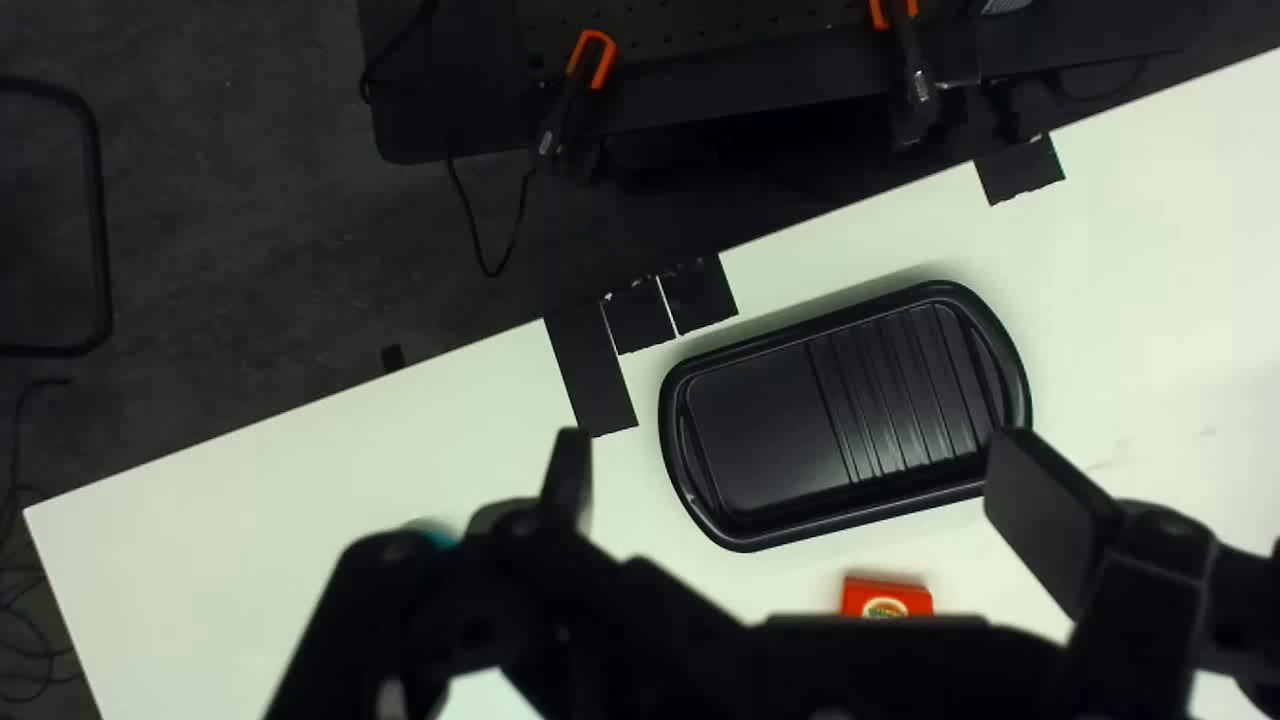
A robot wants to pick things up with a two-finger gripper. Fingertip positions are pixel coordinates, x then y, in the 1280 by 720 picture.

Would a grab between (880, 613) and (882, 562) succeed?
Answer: Yes

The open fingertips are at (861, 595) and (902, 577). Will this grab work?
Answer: No

